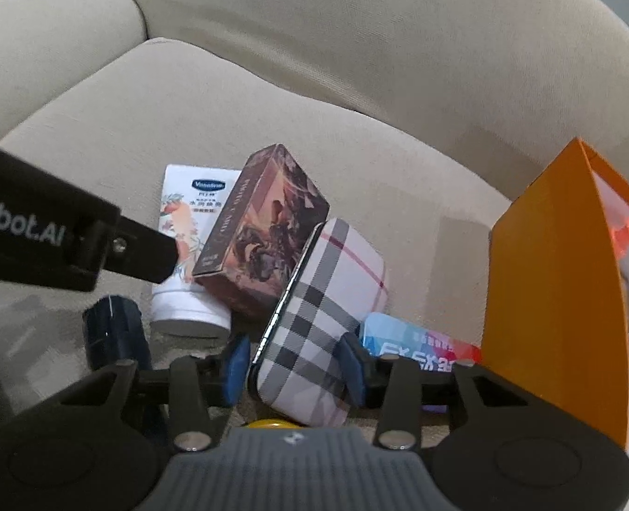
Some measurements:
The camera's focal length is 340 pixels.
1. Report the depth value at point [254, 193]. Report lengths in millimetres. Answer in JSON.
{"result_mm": 144}
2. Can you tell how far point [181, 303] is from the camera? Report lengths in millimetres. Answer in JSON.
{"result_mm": 131}
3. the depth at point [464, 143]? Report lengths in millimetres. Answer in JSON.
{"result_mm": 362}
